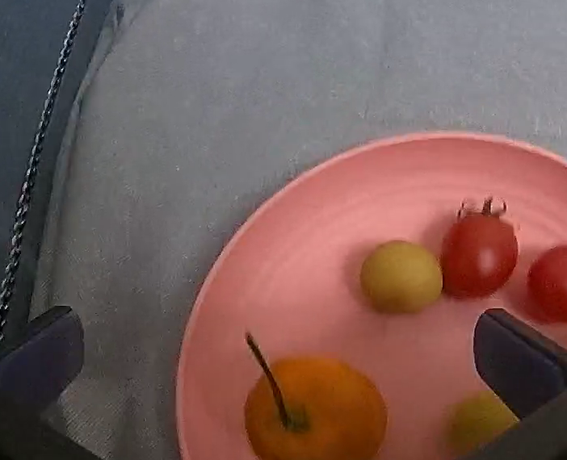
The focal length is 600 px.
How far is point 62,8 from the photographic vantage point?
26.8 cm

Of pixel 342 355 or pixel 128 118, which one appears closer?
pixel 342 355

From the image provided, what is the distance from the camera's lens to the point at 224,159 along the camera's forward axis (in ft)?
0.868

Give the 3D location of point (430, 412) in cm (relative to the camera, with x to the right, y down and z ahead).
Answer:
(5.6, 7.0, 21.7)

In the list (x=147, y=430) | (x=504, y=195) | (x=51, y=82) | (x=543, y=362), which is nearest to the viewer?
(x=543, y=362)

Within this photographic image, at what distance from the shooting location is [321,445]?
0.640 ft

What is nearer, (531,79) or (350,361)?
(350,361)

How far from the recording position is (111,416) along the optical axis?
0.211 m

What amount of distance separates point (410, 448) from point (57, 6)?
25.1cm

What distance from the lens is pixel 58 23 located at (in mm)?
264

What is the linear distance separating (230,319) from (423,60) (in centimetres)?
16.1

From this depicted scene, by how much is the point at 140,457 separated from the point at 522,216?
178 mm

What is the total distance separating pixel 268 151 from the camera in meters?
0.268

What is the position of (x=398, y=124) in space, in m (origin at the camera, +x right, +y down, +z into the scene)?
(0.054, -0.049, 0.274)

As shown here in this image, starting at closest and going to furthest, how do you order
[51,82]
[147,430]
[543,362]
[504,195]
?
[543,362]
[147,430]
[504,195]
[51,82]

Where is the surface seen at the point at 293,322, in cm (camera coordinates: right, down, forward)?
(0.4, 3.6, 23.3)

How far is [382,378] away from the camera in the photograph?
225 mm

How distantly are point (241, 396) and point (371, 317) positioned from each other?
5.9cm

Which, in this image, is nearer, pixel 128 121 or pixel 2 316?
pixel 2 316

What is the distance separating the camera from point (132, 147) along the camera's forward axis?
0.850 ft

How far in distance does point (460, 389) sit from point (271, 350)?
0.074 meters

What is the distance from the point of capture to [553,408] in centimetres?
8.0

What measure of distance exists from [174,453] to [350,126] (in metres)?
0.163
